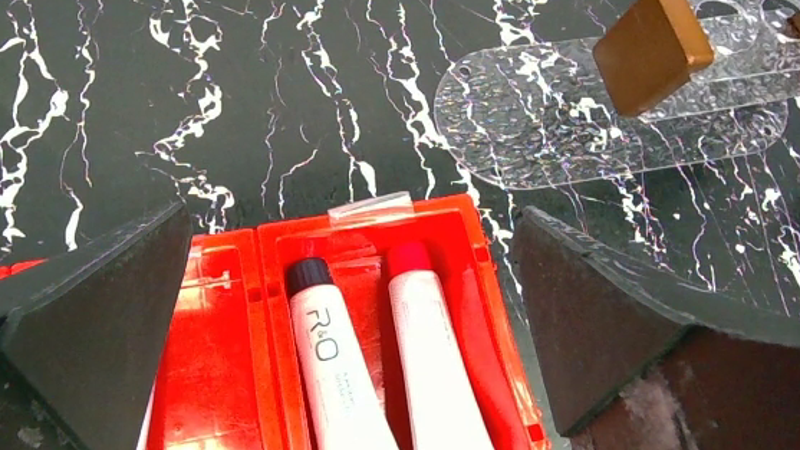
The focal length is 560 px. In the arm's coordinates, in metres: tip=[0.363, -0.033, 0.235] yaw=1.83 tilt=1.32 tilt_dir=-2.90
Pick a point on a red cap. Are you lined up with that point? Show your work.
Red cap: at (408, 256)
Going straight down, the gripper lands at: (322, 324)
Gap right in the image ≈ 0.050 m
Gap up in the image ≈ 0.041 m
Image right, in the arm's axes = (cos(yaw), sin(yaw)) = (cos(1.83), sin(1.83)) = (-0.256, 0.967)
Image up, in the arm's axes = (-sin(yaw), cos(yaw)) = (-0.967, -0.256)
Move = gap right * image right + gap up * image up = 0.050 * (-0.256, 0.967) + 0.041 * (-0.967, -0.256) = (-0.052, 0.038) m
New position = tip + move = (0.363, -0.033) + (-0.052, 0.038) = (0.311, 0.005) m
Distance to move = sqrt((-0.052)^2 + 0.038^2) = 0.064 m
Lined up (within 0.02 m)? 0.064 >= 0.02, so no
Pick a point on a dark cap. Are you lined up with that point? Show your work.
Dark cap: at (310, 272)
Going straight down, the gripper lands at: (322, 324)
Gap right in the image ≈ -0.008 m
Gap up in the image ≈ 0.031 m
Image right, in the arm's axes = (cos(yaw), sin(yaw)) = (cos(1.83), sin(1.83)) = (-0.256, 0.967)
Image up, in the arm's axes = (-sin(yaw), cos(yaw)) = (-0.967, -0.256)
Move = gap right * image right + gap up * image up = -0.008 * (-0.256, 0.967) + 0.031 * (-0.967, -0.256) = (-0.028, -0.016) m
New position = tip + move = (0.363, -0.033) + (-0.028, -0.016) = (0.335, -0.049) m
Distance to move = sqrt((-0.028)^2 + (-0.016)^2) = 0.032 m
Lined up (within 0.02 m)? 0.032 >= 0.02, so no
